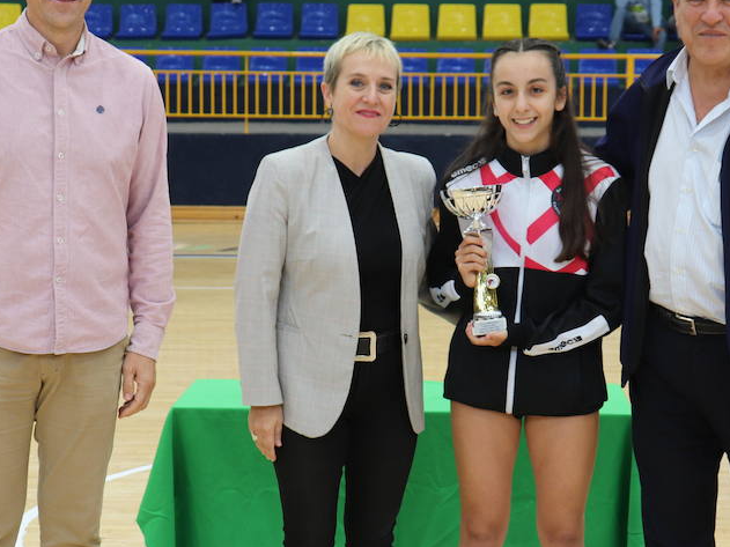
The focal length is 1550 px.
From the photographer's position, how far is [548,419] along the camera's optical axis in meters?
3.32

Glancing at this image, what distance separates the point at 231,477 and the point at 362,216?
102 cm

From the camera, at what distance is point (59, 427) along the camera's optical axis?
10.8ft

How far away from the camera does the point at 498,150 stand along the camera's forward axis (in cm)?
341

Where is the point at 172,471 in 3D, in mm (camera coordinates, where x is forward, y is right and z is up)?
(4066, -505, -520)

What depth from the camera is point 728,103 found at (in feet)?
10.7

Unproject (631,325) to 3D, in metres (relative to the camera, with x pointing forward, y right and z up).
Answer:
(3.36, 0.58, -0.11)

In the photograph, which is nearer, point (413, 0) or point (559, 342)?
point (559, 342)

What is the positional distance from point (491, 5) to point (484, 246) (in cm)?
1210

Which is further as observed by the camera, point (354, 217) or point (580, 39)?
point (580, 39)

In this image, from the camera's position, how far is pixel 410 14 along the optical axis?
15054 mm

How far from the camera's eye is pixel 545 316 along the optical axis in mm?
3322

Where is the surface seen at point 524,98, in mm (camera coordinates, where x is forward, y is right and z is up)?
(3312, 340, 371)

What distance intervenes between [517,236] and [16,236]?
1050 mm

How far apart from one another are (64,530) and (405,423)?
2.54ft

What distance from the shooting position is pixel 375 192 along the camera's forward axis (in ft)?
11.2

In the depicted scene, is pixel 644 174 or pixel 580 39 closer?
pixel 644 174

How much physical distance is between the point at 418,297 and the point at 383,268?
141 mm

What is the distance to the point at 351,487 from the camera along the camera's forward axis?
3455mm

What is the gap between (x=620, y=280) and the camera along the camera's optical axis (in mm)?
3361

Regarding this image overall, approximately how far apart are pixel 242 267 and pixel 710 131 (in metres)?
1.04
